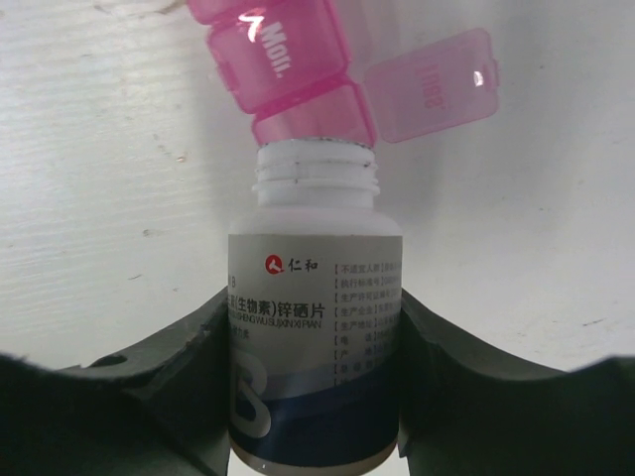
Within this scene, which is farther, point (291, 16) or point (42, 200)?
point (42, 200)

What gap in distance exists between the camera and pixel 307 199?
0.322 feet

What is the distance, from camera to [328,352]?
0.092m

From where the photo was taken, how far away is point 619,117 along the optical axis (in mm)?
156

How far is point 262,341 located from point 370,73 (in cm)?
8.9

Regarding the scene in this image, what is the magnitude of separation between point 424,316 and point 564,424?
0.195ft

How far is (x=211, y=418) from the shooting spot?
0.317ft

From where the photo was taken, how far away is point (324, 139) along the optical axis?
98 mm

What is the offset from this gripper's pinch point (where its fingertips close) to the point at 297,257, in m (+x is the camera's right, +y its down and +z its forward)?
(-0.004, -0.014, -0.058)

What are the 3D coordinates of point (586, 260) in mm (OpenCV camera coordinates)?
(140, 10, 199)

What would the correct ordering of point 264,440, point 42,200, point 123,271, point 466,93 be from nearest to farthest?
point 264,440 → point 466,93 → point 42,200 → point 123,271

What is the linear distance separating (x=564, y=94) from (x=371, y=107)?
0.271ft

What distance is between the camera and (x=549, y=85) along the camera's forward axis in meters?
0.148

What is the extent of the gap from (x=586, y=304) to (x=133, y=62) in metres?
0.255

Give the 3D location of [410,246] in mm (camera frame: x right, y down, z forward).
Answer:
(45, 3, 190)

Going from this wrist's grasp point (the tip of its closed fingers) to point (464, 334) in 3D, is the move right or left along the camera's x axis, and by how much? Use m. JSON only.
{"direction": "right", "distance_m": 0.036}

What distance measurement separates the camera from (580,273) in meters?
0.204

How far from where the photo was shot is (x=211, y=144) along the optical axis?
6.17 inches

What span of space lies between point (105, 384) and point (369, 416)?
0.219 ft

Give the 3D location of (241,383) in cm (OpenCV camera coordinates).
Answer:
(-2.0, 3.7, 9.9)

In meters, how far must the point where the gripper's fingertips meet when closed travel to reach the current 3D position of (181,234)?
0.074

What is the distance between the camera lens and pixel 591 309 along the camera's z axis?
0.220 m

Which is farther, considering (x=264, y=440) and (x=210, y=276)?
(x=210, y=276)

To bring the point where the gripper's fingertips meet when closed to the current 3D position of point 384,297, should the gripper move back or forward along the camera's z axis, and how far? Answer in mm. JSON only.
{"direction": "back", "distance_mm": 50}

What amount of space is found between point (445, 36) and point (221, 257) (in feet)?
0.441

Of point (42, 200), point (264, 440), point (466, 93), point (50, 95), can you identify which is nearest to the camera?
point (264, 440)
